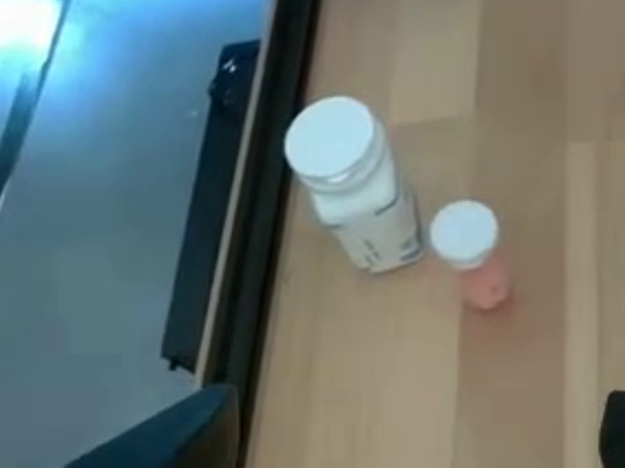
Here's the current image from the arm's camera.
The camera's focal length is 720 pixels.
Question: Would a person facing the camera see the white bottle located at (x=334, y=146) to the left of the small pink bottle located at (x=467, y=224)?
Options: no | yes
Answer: no

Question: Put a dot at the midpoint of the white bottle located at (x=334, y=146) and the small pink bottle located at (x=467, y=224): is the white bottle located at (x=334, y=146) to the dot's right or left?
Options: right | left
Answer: left

